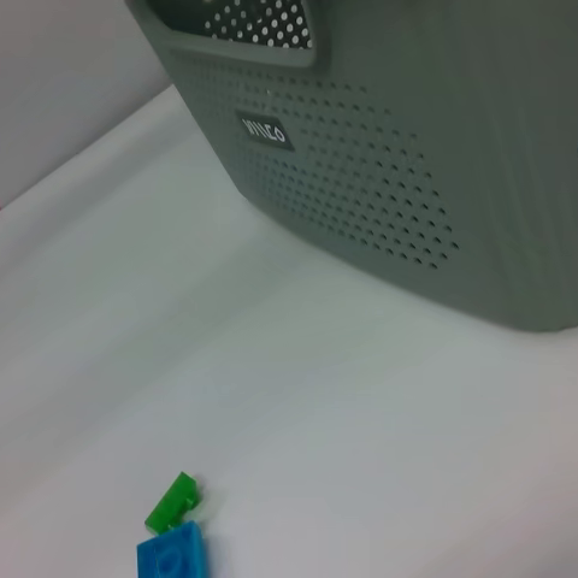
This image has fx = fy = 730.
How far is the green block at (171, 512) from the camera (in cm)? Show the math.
Actual size ≈ 3.2 cm
Edges: (156, 533), (195, 480)
Size in pixels = √((195 − 156)² + (533 − 480)²) = 66 px
Depth = focal length × actual size ÷ size in pixels = 730 × 3.2 ÷ 66 = 35.4 cm
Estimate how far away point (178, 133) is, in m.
0.750
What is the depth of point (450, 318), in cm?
39.3
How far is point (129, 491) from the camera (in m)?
0.412
